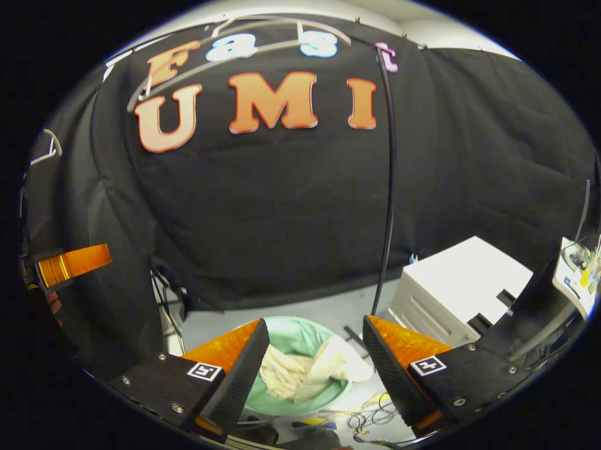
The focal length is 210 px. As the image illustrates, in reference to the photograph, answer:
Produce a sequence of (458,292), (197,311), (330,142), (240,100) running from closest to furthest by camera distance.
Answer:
(458,292) < (240,100) < (330,142) < (197,311)

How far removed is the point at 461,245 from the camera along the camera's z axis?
2.151ft

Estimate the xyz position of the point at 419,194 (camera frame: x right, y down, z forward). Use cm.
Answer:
(73.6, -21.9, 107.4)

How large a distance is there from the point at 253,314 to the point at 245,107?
49.97 inches

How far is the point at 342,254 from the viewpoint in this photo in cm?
117.0

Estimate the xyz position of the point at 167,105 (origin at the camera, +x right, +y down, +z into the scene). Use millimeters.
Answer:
(-577, -582, 563)

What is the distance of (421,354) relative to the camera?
6.6 cm

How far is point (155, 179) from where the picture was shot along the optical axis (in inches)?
28.13

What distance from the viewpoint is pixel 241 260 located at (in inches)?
41.01

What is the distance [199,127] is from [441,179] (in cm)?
140.1

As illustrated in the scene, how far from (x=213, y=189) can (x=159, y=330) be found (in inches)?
38.80

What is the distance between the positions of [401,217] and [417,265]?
1.893 ft

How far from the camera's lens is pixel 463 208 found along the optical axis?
955mm

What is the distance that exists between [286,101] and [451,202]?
1185 mm

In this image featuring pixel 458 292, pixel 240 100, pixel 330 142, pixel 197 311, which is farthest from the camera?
pixel 197 311

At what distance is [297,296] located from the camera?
120.1 centimetres

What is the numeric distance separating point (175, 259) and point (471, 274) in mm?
1351

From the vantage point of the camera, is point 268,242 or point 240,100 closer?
point 240,100

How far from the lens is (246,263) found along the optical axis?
105.8 cm

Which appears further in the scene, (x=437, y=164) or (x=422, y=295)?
(x=437, y=164)

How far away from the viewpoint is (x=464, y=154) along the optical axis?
0.83 metres

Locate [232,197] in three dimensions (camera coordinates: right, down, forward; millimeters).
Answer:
(-315, -143, 884)
